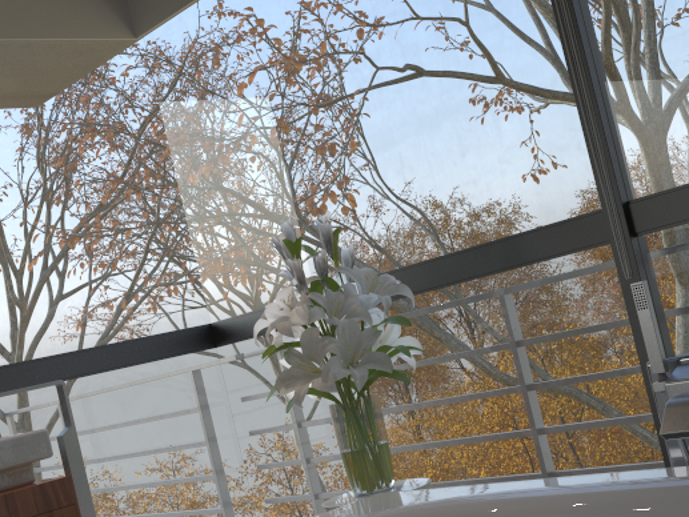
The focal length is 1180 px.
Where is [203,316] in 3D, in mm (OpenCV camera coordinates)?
(-855, 351, 7108)

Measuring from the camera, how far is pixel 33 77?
10.1 metres

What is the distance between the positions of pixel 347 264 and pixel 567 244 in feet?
1.95

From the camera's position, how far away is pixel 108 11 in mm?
4369

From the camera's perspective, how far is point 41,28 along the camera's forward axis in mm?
4161

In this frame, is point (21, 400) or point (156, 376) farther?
point (21, 400)

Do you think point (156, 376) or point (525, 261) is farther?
point (156, 376)

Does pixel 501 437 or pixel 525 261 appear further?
pixel 501 437

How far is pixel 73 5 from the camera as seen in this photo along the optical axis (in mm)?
4273

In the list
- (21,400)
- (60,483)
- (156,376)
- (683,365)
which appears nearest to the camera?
(683,365)

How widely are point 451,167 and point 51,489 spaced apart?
287 centimetres

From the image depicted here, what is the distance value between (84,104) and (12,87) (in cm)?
1572

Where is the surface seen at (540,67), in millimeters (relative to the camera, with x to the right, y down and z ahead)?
(840, -820, 5189)

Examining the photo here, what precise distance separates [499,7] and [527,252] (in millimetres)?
2344

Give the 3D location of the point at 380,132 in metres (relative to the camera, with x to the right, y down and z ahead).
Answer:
(0.17, -0.62, 5.86)

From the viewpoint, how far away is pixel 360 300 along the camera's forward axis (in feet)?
10.3

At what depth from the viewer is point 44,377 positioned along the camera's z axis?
12.8 ft

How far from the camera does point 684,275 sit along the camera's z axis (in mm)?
14788

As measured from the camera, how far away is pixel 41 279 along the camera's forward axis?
2424 centimetres

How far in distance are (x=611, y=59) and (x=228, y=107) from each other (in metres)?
21.1

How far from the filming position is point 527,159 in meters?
5.27

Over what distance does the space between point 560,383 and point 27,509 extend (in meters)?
4.10

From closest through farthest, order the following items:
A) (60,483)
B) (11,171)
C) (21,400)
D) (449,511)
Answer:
(449,511) < (60,483) < (11,171) < (21,400)
